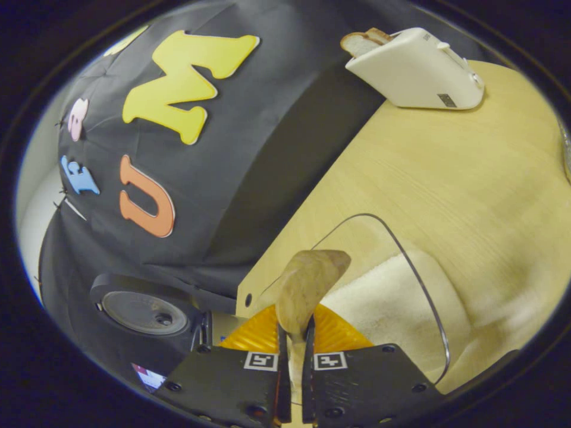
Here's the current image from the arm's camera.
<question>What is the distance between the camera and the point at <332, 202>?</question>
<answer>Maybe 414 mm.</answer>
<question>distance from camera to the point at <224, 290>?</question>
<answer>Around 899 mm.</answer>
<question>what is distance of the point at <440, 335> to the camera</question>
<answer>Depth: 103 mm.</answer>
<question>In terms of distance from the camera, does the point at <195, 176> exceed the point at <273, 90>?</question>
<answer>Yes</answer>
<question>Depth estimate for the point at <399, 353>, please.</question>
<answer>Roughly 56 mm.</answer>
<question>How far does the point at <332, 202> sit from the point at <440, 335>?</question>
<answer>They're about 351 mm apart.</answer>
